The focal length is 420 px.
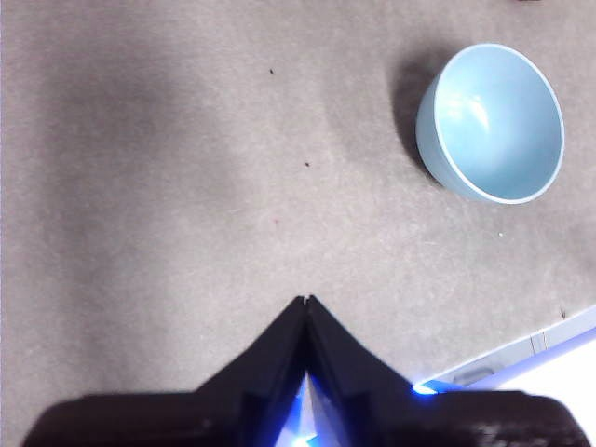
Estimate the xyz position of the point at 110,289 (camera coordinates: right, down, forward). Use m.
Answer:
(-0.119, 0.040, 0.260)

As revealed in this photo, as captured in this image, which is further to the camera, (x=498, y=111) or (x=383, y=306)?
(x=498, y=111)

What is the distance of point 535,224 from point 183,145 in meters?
0.31

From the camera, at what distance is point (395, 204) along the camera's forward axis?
337mm

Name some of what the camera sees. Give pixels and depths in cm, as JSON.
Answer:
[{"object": "bowl", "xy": [491, 123], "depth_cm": 36.1}]

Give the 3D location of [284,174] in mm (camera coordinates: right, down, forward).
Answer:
(-15, -36, 307)

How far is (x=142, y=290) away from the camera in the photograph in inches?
10.47

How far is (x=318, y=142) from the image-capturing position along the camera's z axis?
0.32 meters

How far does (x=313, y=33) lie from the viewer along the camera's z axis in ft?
1.07

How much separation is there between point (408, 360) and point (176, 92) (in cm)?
25.8

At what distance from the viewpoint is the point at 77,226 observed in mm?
257

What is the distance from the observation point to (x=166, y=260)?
0.894ft

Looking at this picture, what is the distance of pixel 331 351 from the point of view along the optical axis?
94mm

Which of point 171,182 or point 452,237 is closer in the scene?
point 171,182

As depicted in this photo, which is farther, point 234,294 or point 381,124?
point 381,124

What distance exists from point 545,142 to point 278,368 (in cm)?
32.7

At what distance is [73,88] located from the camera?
0.27 metres

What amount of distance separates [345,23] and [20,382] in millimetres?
330
